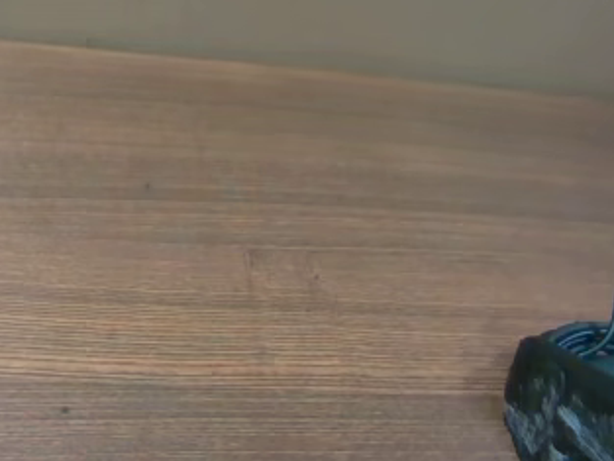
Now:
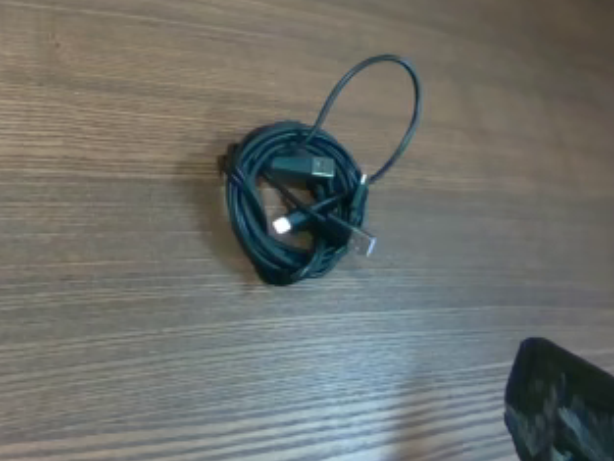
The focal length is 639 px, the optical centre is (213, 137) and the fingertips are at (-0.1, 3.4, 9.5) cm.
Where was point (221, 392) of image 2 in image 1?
out of view
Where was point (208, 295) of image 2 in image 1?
out of view
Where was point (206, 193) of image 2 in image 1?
[507, 408]
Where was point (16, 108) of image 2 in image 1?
[289, 332]
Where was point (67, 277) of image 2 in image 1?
out of view
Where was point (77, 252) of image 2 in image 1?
out of view
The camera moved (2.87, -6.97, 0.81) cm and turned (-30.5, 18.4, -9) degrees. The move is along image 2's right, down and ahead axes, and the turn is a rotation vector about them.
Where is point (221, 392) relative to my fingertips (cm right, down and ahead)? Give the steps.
Same point in image 1: out of view, so can't triangulate
Depth ≈ 30.5 cm
Right of the camera = (x - centre x) × depth / focal length = (221 - 213) × 30.5 / 639 = 0.4 cm
Down from the camera = (y - centre y) × depth / focal length = (392 - 137) × 30.5 / 639 = 12.2 cm
From the fingertips = (right, down, depth) - fingertips = (0.4, 12.2, 30.5) - (-0.1, 3.4, 9.5) = (0.5, 8.8, 21.0) cm
Would closing now pinch that exact spot? no
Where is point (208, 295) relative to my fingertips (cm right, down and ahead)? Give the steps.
Same point in image 1: out of view, so can't triangulate
Depth ≈ 32.6 cm
Right of the camera = (x - centre x) × depth / focal length = (208 - 213) × 32.6 / 639 = -0.3 cm
Down from the camera = (y - centre y) × depth / focal length = (295 - 137) × 32.6 / 639 = 8.1 cm
From the fingertips = (right, down, depth) - fingertips = (-0.3, 8.1, 32.6) - (-0.1, 3.4, 9.5) = (-0.2, 4.7, 23.1) cm
Would closing now pinch that exact spot? no
